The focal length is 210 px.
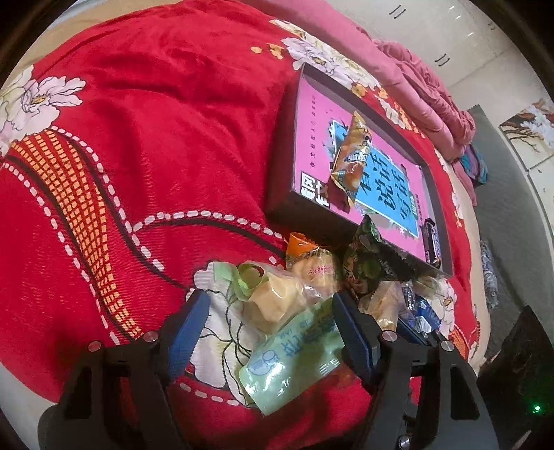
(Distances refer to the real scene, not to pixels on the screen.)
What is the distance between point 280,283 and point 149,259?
7.0 centimetres

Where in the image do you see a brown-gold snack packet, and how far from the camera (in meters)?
(352, 159), 0.177 meters

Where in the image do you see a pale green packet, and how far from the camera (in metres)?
(294, 353), 0.106 metres

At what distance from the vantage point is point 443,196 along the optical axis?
1.230 ft

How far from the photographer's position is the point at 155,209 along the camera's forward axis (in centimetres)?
10.3

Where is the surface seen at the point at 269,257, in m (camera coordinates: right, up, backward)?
(-0.002, -0.013, -0.138)

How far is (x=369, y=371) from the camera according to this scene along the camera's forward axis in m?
0.06

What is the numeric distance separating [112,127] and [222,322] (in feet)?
0.47

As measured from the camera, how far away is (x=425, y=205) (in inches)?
11.89

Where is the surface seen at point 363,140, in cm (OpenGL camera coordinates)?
(9.2, 9.8, -18.6)

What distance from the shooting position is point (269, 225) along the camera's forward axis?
143 mm

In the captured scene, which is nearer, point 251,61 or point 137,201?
point 137,201

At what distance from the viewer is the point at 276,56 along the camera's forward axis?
0.23m

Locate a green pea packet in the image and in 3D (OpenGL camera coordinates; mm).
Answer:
[366,262], at (60, -16, -126)

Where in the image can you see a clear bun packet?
(274, 297)

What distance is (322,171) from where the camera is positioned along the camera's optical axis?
18.8cm

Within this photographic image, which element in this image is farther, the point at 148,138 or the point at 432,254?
the point at 432,254

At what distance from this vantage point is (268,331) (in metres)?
0.11

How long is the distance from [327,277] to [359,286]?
0.02 meters

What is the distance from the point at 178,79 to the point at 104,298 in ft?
0.62

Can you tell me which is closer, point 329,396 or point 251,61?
point 329,396
